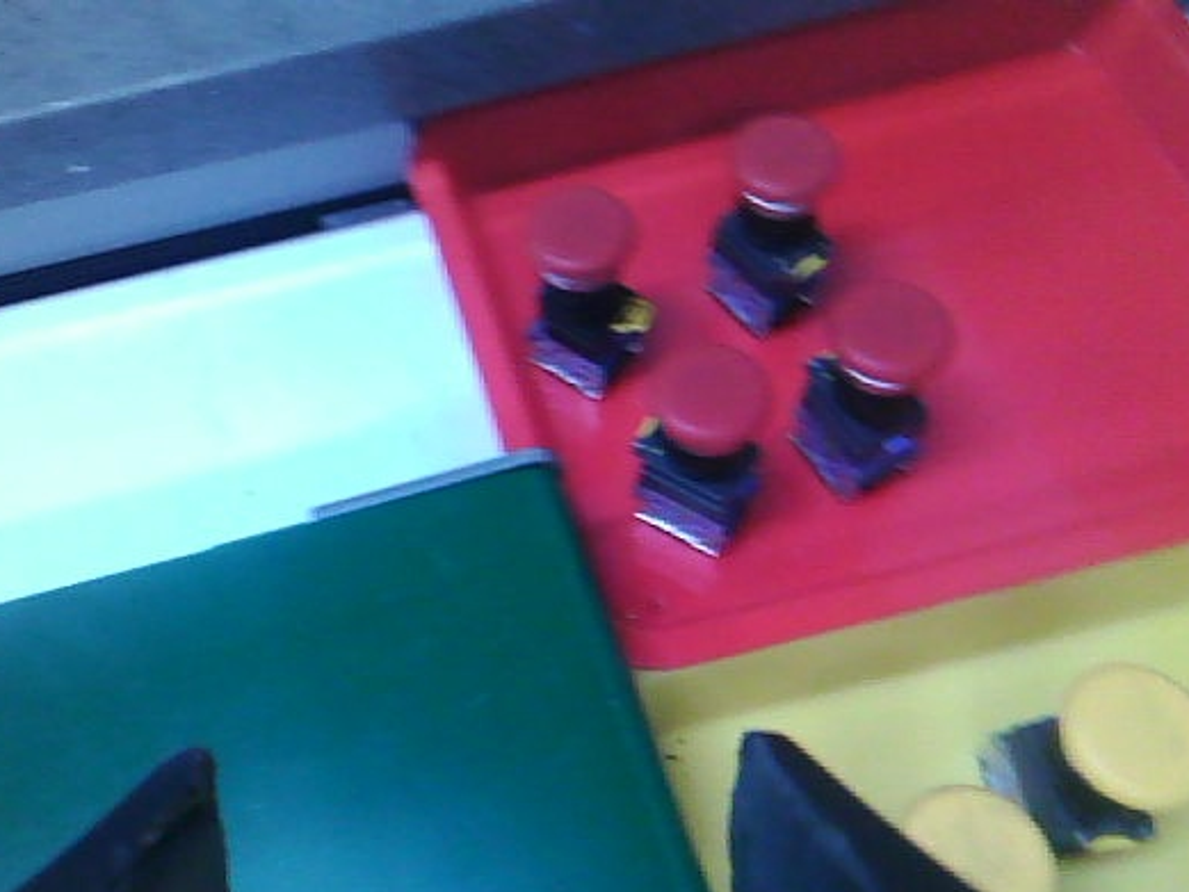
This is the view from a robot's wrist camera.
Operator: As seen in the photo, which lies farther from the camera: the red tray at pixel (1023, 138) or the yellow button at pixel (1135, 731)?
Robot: the red tray
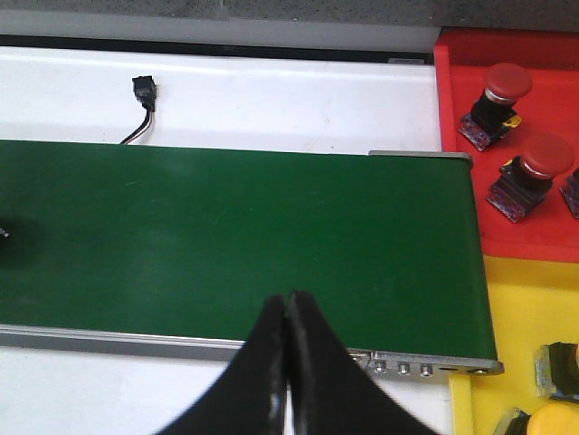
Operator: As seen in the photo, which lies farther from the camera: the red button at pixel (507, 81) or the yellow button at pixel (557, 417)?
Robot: the red button
